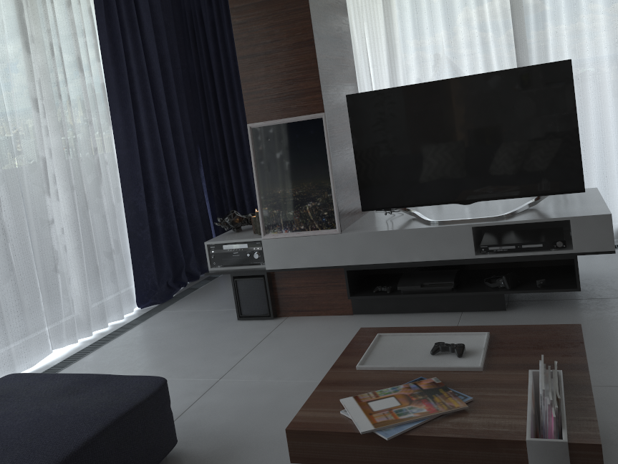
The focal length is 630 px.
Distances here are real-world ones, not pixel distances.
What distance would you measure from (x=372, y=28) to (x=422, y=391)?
3.63 metres

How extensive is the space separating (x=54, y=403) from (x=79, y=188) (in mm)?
2094

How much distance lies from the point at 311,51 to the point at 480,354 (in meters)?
2.09

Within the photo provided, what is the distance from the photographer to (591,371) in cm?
266

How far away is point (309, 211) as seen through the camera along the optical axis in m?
3.72

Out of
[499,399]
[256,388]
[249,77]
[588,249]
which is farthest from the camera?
[249,77]

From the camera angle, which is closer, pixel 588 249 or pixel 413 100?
pixel 588 249

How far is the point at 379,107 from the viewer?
363 cm

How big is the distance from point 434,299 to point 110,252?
7.17 ft

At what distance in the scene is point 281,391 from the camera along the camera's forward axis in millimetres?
2898

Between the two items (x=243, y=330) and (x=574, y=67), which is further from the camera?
(x=574, y=67)

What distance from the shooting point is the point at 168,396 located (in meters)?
2.44

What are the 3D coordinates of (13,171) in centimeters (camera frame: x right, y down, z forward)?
(-170, -35, 359)

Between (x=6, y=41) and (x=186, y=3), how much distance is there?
1952 millimetres

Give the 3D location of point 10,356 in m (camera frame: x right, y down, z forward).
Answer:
(-1.63, 0.67, 3.50)

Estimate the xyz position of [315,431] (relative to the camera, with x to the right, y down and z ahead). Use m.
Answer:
(0.02, 0.54, 1.78)

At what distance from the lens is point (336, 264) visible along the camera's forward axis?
3.71 meters

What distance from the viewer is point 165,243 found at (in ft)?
16.4

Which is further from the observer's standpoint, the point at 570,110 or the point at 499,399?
the point at 570,110

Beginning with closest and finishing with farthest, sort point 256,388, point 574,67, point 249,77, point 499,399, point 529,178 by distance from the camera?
point 499,399, point 256,388, point 529,178, point 249,77, point 574,67

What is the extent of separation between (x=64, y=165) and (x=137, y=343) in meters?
1.20

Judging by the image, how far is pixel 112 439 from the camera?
2.11 metres

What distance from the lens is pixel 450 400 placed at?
5.93 feet
